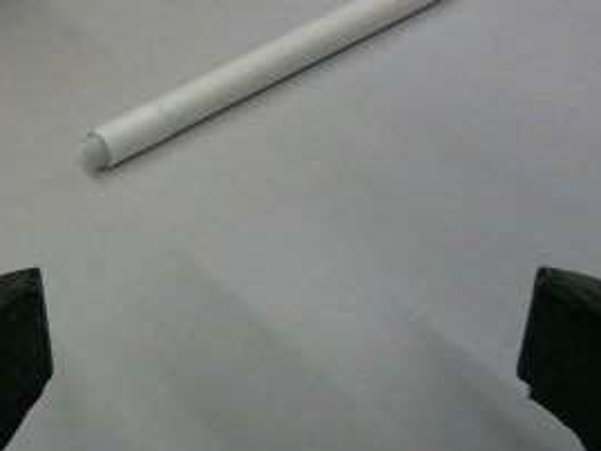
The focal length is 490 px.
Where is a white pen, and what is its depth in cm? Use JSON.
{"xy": [269, 59], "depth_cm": 15.8}
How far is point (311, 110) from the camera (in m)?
0.159
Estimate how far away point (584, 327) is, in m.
0.073
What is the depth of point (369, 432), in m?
0.111
